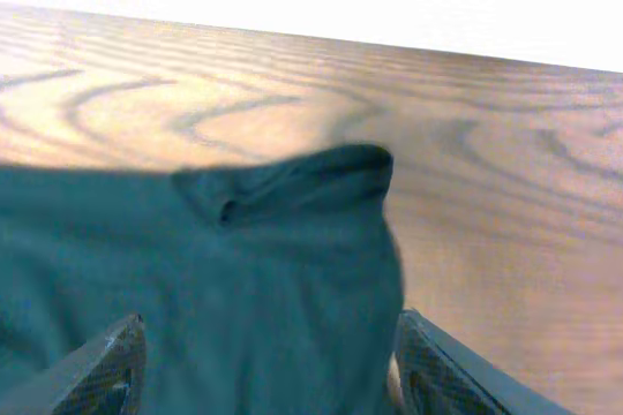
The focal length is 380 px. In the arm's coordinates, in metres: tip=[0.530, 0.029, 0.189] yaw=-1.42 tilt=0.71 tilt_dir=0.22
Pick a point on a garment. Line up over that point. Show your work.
Garment: at (241, 253)
Where the gripper would land: (284, 322)
Gap right in the picture ≈ -0.033 m
Gap up in the picture ≈ 0.053 m
Picture right, in the arm's axes = (cos(yaw), sin(yaw)) = (cos(-1.42), sin(-1.42)) = (0.150, -0.989)
Picture up, in the arm's axes = (-sin(yaw), cos(yaw)) = (0.989, 0.150)
Move = gap right × picture right + gap up × picture up = -0.033 × (0.150, -0.989) + 0.053 × (0.989, 0.150) = (0.047, 0.041) m
New position = tip + move = (0.530, 0.029) + (0.047, 0.041) = (0.577, 0.070) m
Distance to move = √(0.047² + 0.041²) = 0.062 m
Already lined up (within 0.02 m)? 0.062 ≥ 0.02, so no
